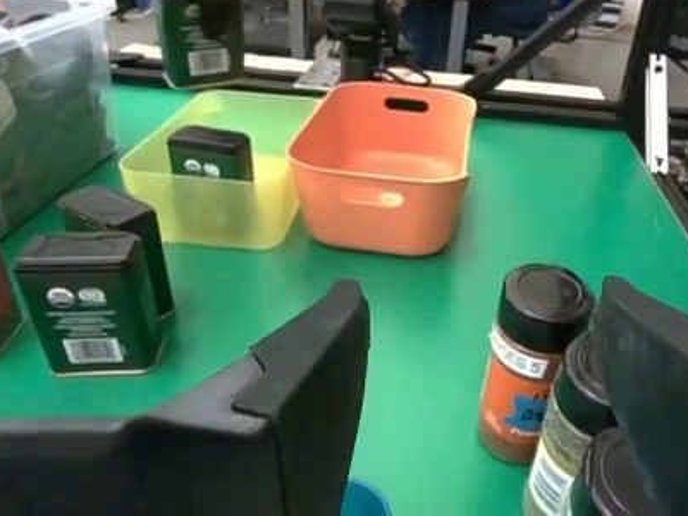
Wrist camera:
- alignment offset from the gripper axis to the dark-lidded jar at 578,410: Right: 1.9 in and down: 3.7 in.
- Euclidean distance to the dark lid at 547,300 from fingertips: 6.4 in.
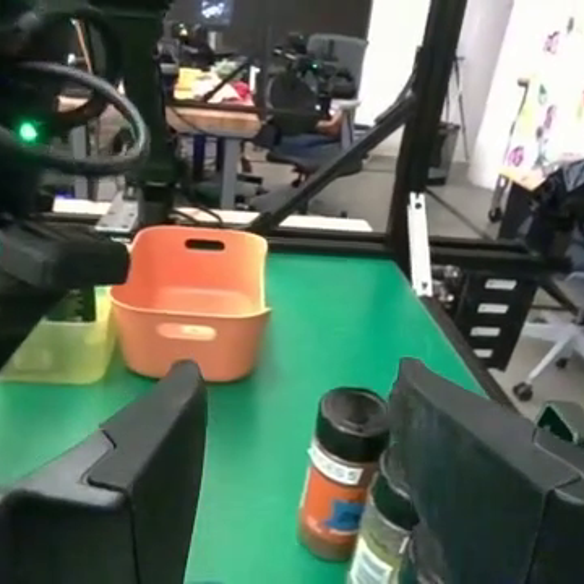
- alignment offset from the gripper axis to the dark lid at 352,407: Right: 2.0 in and down: 4.3 in.
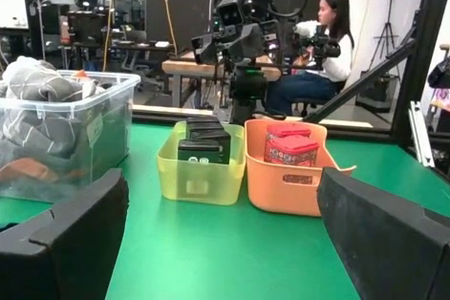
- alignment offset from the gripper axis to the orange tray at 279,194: Right: 4.1 in and down: 6.5 in.
